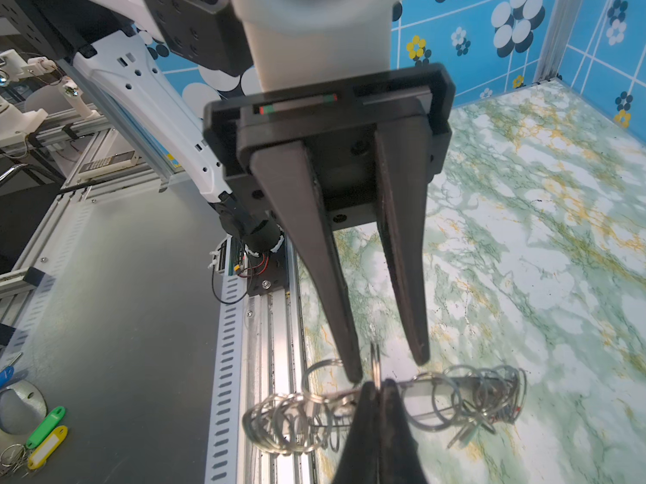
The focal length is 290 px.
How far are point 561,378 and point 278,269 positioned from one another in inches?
17.28

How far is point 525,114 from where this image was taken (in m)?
0.59

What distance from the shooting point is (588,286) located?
362 mm

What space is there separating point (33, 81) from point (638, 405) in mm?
1701

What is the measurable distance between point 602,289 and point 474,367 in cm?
21.9

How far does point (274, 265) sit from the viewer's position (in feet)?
1.75

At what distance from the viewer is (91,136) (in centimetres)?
106.4

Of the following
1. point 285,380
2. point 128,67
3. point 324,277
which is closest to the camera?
point 324,277

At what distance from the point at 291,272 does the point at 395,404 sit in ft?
1.49

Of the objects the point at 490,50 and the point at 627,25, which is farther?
the point at 490,50

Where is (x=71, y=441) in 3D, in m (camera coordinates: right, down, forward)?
(-0.330, 0.251, 0.474)

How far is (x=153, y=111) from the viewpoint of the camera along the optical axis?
384mm

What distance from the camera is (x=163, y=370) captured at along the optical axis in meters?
0.49

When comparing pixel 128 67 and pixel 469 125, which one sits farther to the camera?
pixel 469 125

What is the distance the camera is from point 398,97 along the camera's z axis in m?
0.11

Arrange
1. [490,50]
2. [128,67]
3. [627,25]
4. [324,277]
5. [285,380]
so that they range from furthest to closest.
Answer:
[490,50] → [627,25] → [285,380] → [128,67] → [324,277]

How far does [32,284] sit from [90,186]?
0.28 m

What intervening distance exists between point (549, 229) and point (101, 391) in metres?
0.73

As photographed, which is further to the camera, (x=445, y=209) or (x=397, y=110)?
(x=445, y=209)

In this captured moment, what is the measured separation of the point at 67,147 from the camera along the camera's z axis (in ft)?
3.57

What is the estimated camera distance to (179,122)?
39.7cm

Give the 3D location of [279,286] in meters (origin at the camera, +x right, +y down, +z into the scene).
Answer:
(-0.066, 0.071, 0.515)

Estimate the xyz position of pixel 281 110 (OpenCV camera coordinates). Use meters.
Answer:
(-0.015, -0.048, 0.114)
